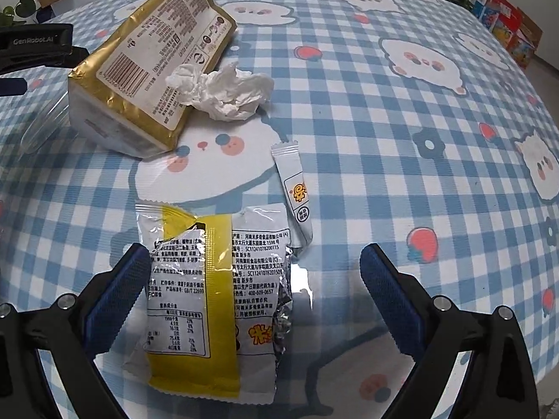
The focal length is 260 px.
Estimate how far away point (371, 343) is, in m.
0.11
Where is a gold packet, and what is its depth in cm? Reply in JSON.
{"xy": [149, 68], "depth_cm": 15.1}
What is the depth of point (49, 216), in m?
0.15
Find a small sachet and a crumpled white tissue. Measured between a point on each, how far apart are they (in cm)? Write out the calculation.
Small sachet: at (296, 196), depth ≈ 13.7 cm
Crumpled white tissue: at (226, 91), depth ≈ 16.1 cm
Gap in the image plane ≈ 7.6 cm
Depth gap = 16.1 − 13.7 = 2.4 cm
Total distance = √(gap in the image plane² + depth gap²) = √(7.6² + 2.4²) = 8.0 cm
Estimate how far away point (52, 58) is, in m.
0.13
